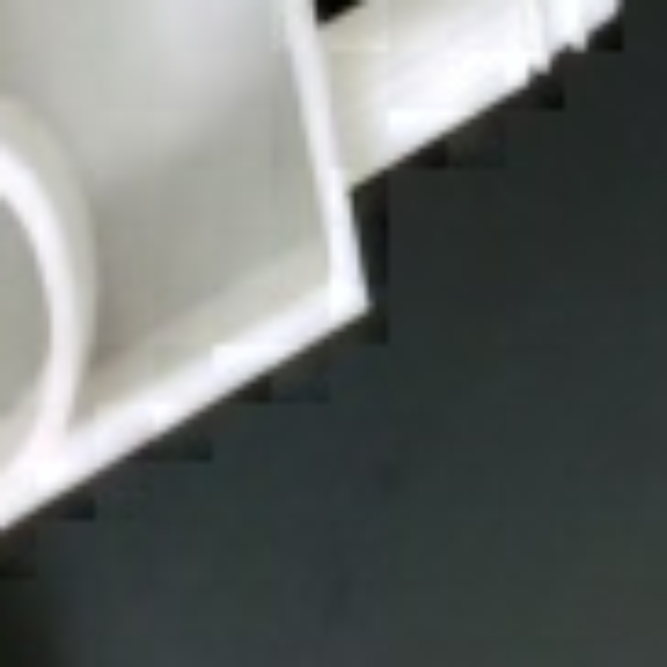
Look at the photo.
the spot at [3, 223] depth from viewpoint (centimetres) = 18.7
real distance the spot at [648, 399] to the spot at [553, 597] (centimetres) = 2.6
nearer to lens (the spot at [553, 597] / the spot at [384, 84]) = spot at [384, 84]
